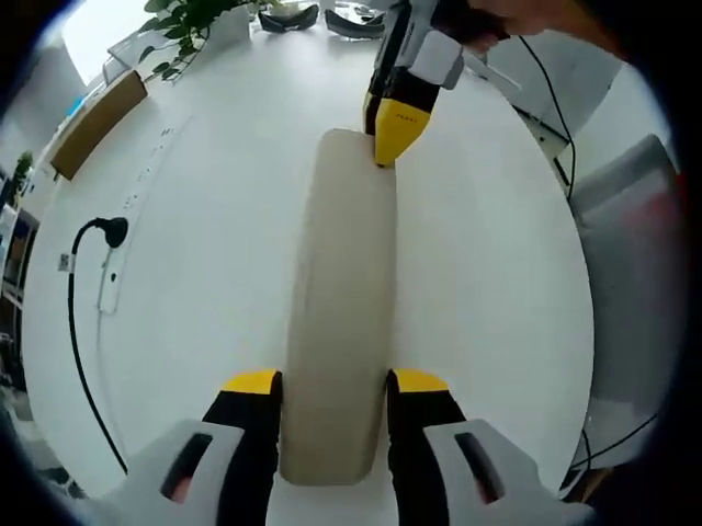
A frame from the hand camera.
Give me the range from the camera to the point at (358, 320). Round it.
It's about 4 in away.
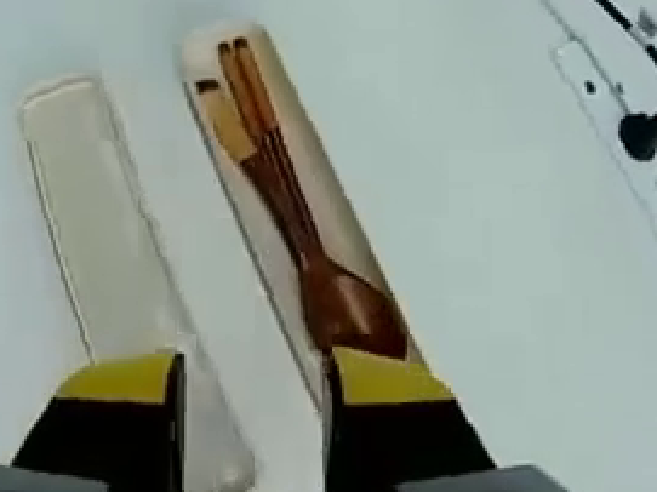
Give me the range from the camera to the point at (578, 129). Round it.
It's about 13 in away.
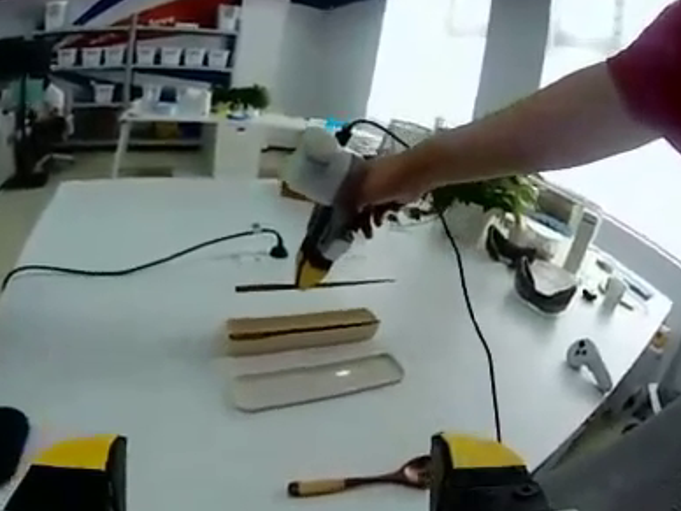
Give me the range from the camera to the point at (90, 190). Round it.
It's about 35 in away.
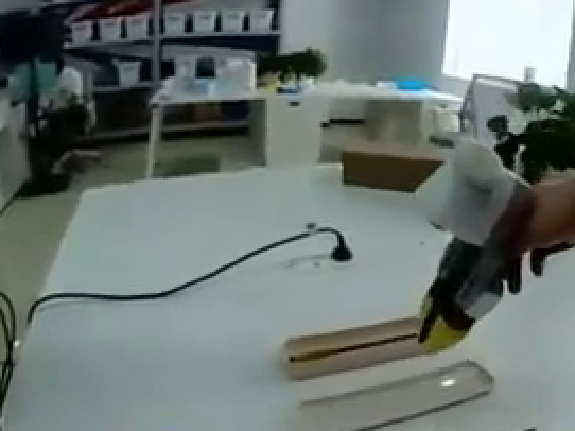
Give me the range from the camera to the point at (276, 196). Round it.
It's about 43 in away.
